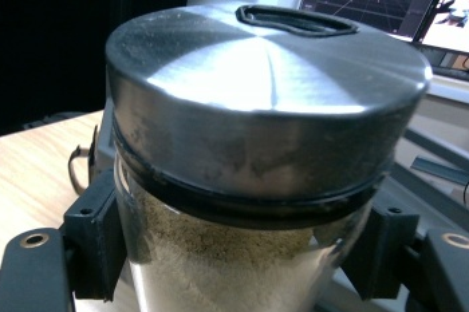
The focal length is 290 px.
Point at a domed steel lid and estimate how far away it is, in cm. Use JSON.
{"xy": [267, 94], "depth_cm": 4.9}
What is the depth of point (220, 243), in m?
0.06
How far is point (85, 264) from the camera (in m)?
0.07
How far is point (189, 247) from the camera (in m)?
0.06
